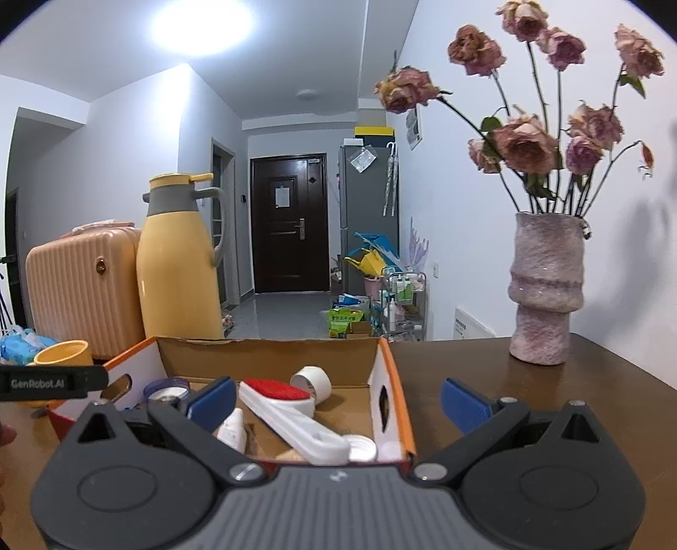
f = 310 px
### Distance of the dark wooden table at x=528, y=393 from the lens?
36.1 centimetres.

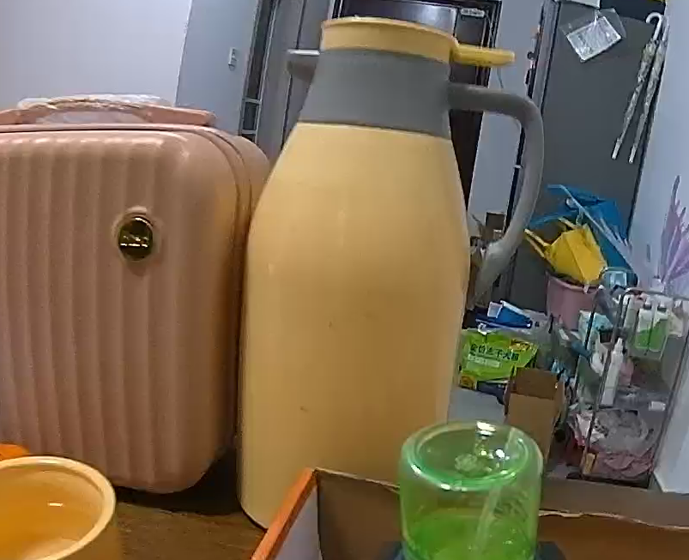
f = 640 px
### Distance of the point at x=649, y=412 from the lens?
187.7 centimetres.

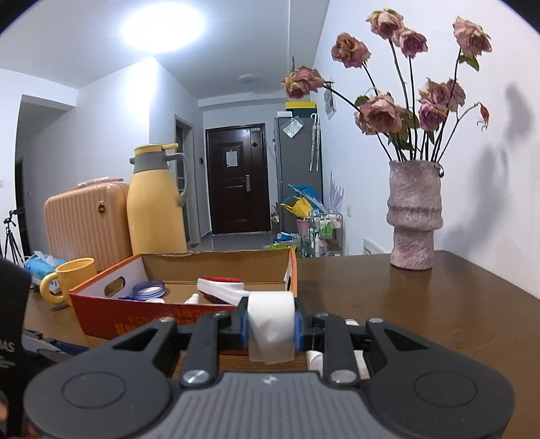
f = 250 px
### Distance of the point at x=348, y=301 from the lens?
39.9 centimetres.

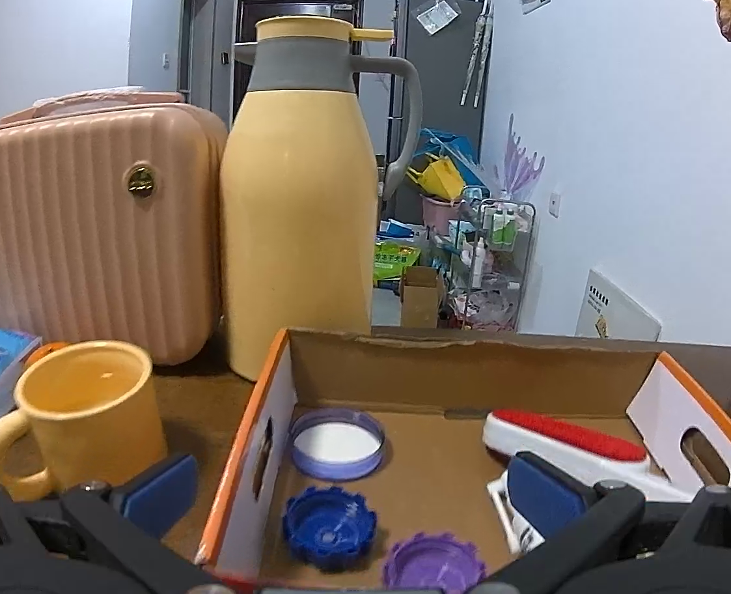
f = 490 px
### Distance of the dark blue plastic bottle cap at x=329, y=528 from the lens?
25.6 centimetres.

